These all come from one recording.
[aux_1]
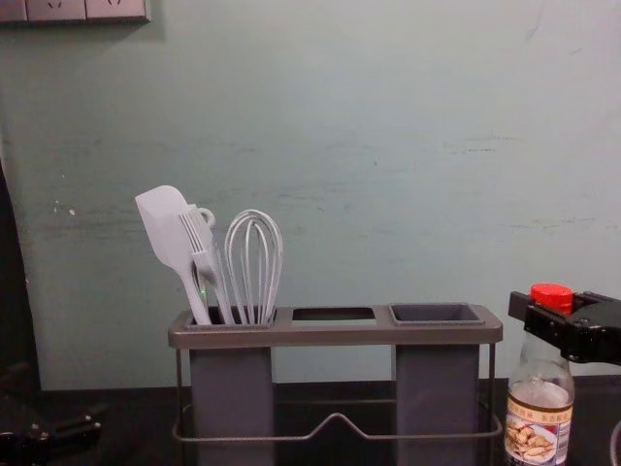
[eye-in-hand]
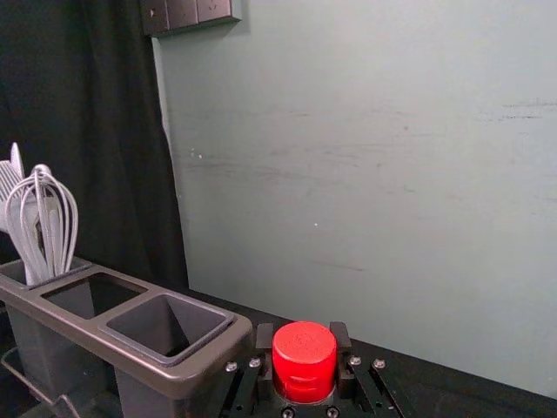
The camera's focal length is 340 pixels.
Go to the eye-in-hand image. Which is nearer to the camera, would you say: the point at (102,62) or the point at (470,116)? the point at (470,116)
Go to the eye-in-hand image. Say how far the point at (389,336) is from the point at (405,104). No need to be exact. 48 centimetres
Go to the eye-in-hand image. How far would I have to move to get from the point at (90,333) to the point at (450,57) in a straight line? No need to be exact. 62 centimetres
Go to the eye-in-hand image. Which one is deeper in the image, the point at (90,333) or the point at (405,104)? the point at (405,104)
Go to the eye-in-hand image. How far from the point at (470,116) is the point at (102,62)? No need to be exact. 78 centimetres
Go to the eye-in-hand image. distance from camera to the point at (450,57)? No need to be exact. 56 centimetres
